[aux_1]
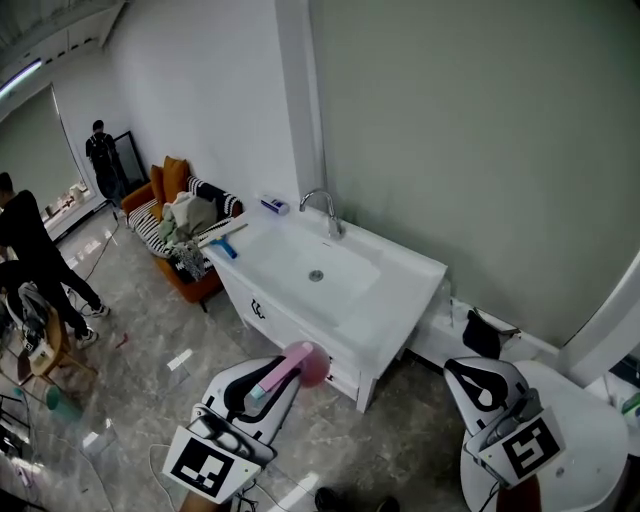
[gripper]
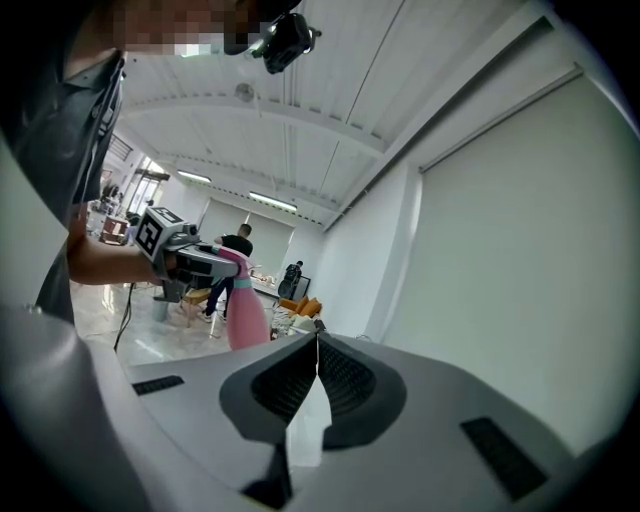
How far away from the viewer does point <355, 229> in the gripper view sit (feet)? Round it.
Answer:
Depth: 7 feet.
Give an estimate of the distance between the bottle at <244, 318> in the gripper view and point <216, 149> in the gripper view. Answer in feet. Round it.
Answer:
They're about 12 feet apart.
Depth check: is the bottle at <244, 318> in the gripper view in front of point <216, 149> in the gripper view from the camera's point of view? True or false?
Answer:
True
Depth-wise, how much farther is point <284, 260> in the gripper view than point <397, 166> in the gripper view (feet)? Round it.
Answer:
Roughly 9 feet.
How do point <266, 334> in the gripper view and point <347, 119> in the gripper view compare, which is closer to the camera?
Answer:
Pretty sure it's point <266, 334> in the gripper view.
